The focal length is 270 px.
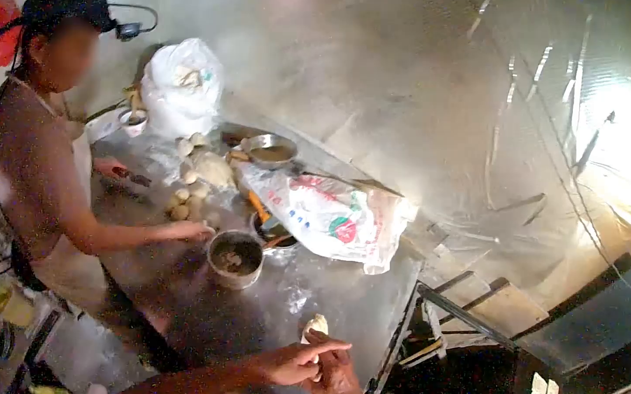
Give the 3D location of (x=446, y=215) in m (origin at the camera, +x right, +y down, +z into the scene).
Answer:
(0.450, 0.060, 0.845)

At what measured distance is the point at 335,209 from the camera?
0.86 metres

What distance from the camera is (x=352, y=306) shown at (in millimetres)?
772

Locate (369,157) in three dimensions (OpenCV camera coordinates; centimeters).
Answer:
(18.3, -13.5, 89.7)

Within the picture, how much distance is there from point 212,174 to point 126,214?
350mm

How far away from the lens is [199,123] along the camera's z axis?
3.330 ft

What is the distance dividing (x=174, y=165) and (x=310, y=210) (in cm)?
54.9

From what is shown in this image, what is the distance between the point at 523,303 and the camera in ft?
2.56

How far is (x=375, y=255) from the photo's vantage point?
2.597 ft

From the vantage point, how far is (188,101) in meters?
0.89

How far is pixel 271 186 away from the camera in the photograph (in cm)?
85.0

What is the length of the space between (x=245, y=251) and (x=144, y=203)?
0.36 m

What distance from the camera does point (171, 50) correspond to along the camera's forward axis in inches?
32.24

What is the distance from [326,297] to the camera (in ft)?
2.53

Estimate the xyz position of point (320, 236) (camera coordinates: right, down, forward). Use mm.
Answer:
(17, 121, 809)
